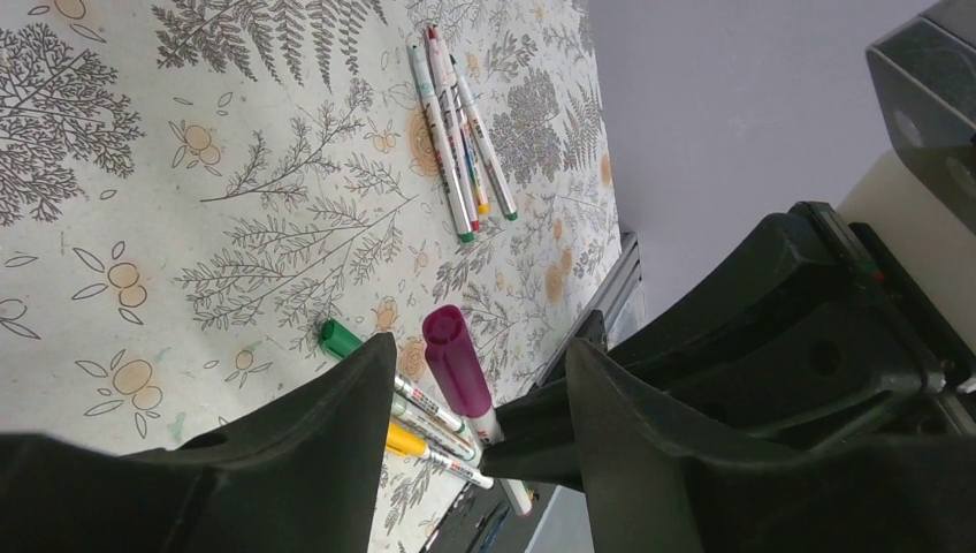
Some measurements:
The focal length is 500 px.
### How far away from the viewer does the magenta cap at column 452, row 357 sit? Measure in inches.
5.1 in.

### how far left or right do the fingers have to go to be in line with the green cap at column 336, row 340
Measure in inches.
2.9 in to the left.

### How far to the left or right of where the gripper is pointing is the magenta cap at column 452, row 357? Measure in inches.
0.3 in to the left.

